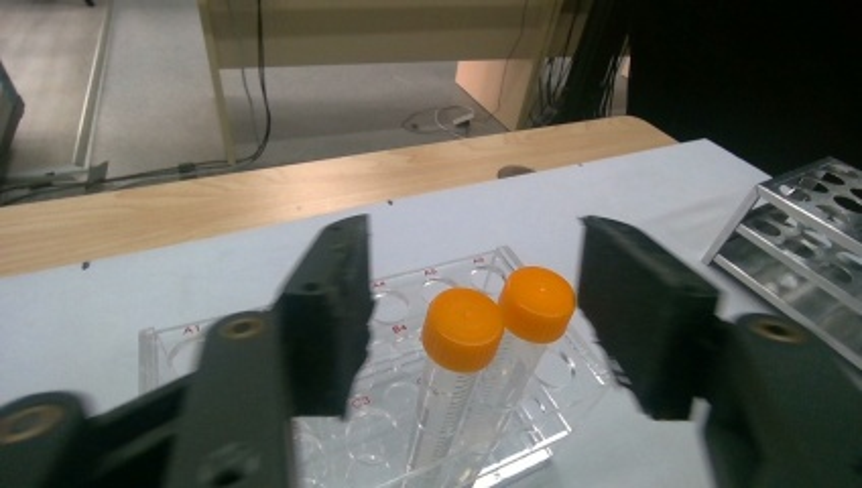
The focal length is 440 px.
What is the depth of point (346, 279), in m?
0.08
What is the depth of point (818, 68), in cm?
87.9
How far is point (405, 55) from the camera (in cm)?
146.6
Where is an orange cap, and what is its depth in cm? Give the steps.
Position in the image: (462, 330)
Endpoints: (449, 369), (475, 292)
Apparent size = sqrt((475 - 449)**2 + (369 - 292)**2) = 81 px
True size ~ 2.1 cm
Distance = focal length * true size / apparent size = 440 * 2.1 / 81 = 11.4 cm
